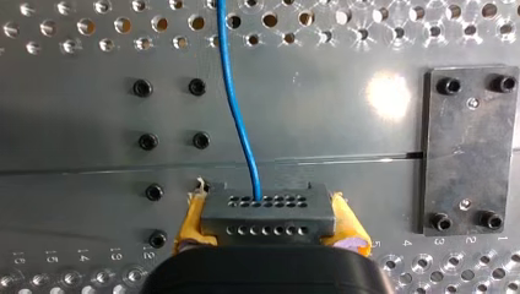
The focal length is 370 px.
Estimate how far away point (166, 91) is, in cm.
20.9
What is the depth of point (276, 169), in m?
0.22
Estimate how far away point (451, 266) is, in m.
0.23
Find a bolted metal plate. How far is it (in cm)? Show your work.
Pixel: (471, 109)
Endpoints: (468, 233), (473, 67)
Span in pixels = √((473 − 468)² + (233 − 67)²) = 166 px
Actual span ≈ 9.8 cm
Depth = focal length × actual span ÷ span in pixels = 370 × 9.8 ÷ 166 = 21.8 cm
